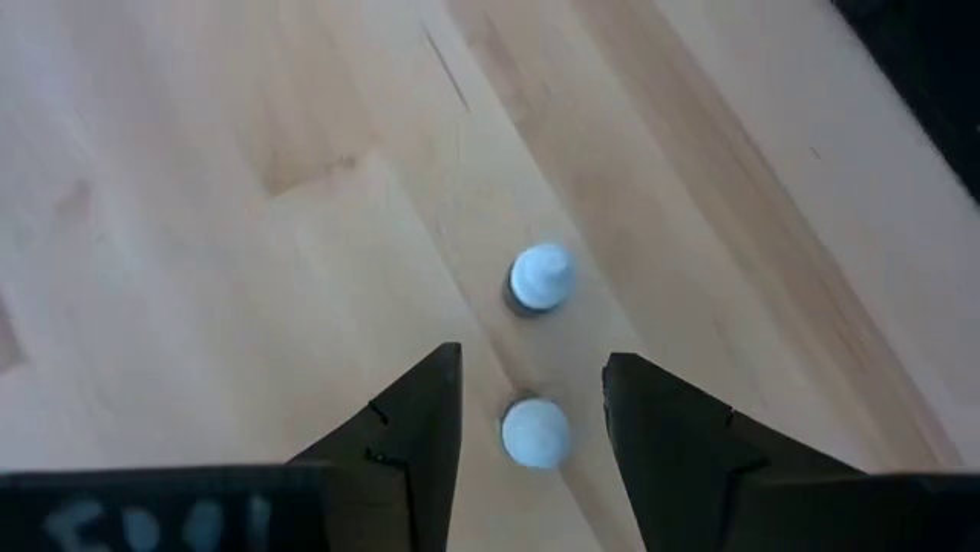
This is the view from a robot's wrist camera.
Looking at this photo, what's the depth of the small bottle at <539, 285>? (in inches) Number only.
5.3

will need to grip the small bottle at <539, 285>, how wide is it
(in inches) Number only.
0.7

